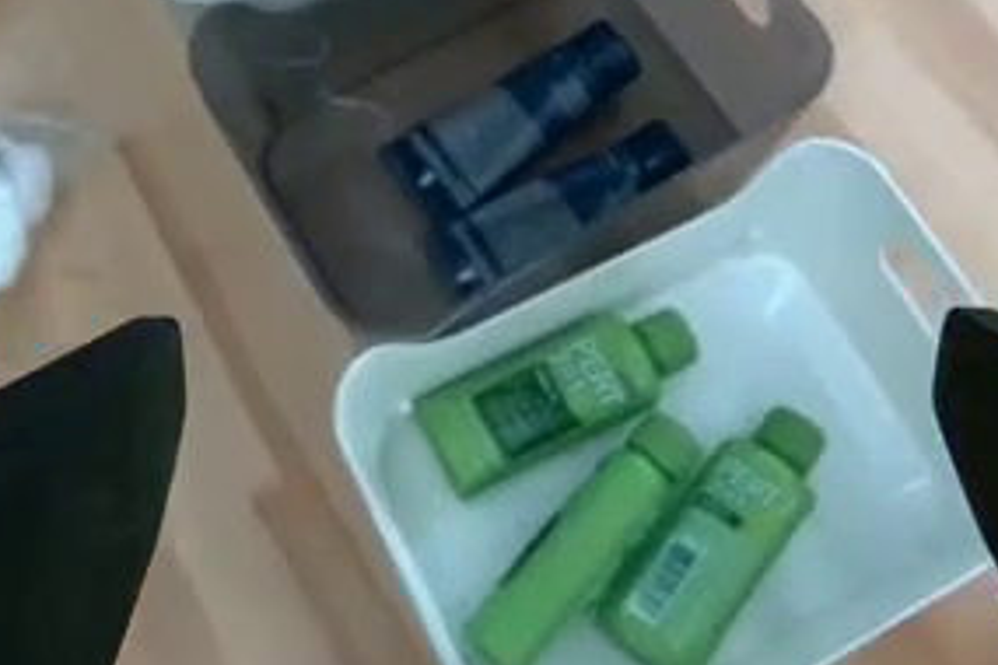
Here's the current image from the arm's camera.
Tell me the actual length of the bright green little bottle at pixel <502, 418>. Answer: 10 cm.
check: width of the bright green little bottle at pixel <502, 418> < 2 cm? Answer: No.
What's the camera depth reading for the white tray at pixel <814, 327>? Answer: 43 cm.
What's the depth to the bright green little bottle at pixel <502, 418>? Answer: 39 cm.
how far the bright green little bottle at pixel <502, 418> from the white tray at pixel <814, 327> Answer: 13 cm.
